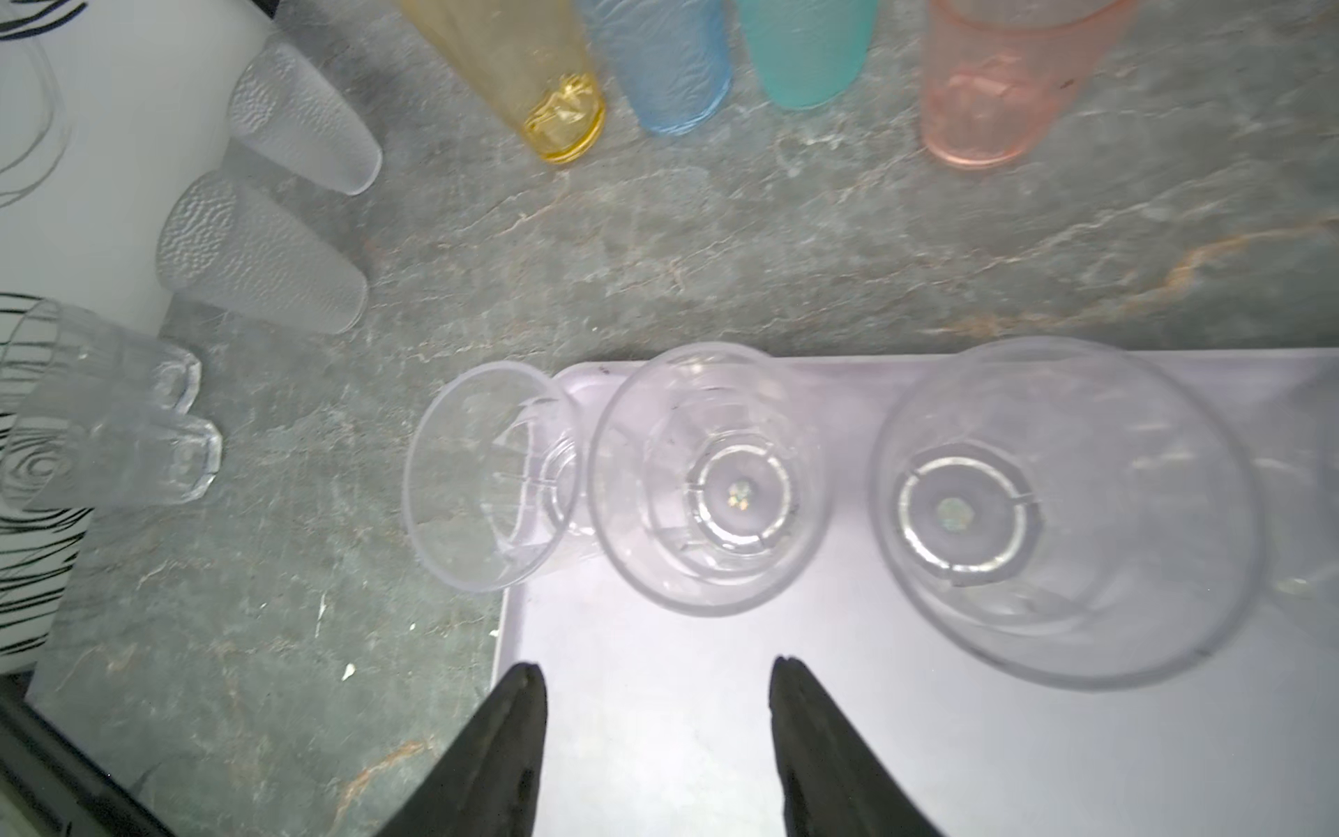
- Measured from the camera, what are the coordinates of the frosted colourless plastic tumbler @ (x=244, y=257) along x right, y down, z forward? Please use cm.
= (-25.1, -9.0, 28.7)
